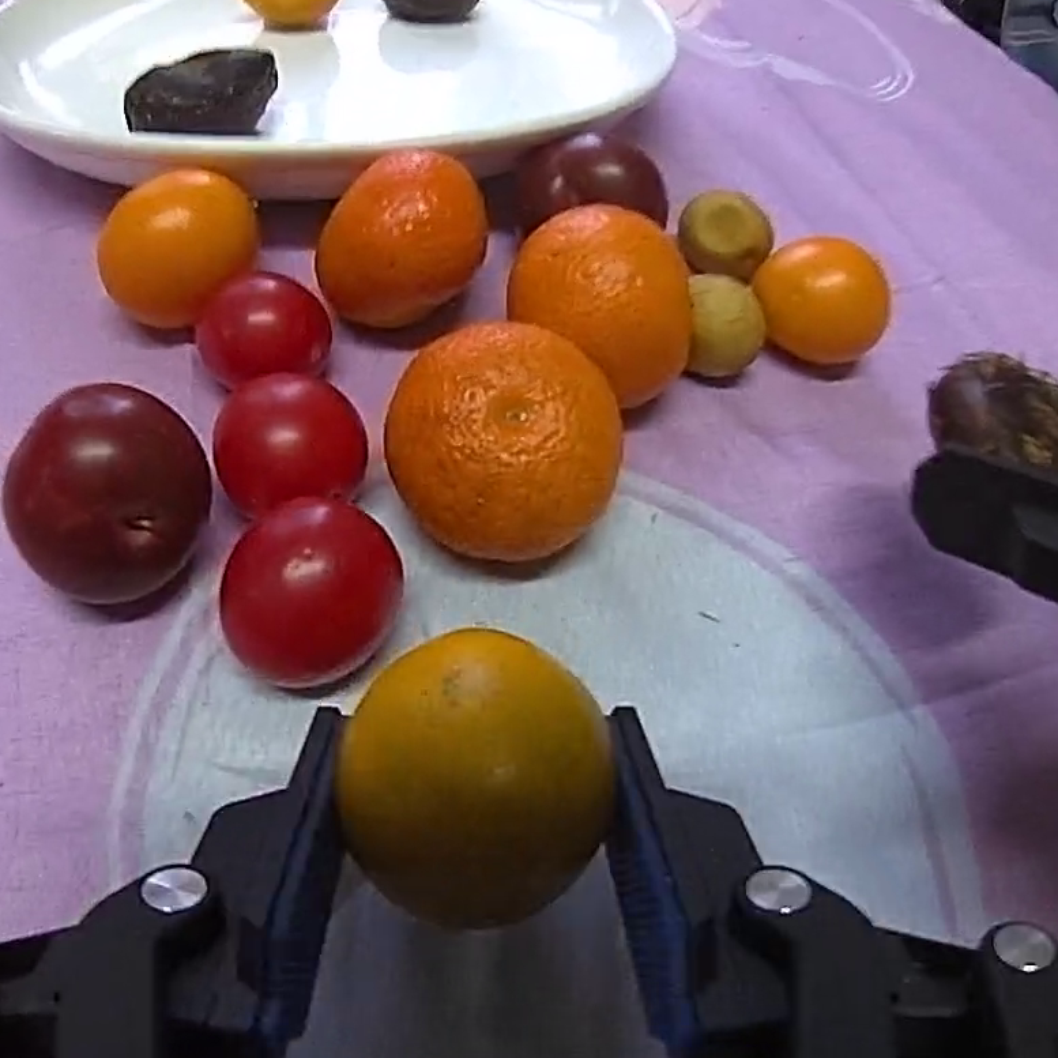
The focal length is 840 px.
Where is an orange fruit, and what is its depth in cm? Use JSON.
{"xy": [503, 426], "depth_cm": 14.4}
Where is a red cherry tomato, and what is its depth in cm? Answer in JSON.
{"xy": [315, 573], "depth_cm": 13.1}
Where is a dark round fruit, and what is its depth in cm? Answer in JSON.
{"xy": [110, 482], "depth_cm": 13.2}
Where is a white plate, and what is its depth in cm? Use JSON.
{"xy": [564, 45], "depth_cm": 29.4}
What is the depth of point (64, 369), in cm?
18.1
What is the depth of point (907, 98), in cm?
32.2
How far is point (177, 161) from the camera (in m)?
0.181
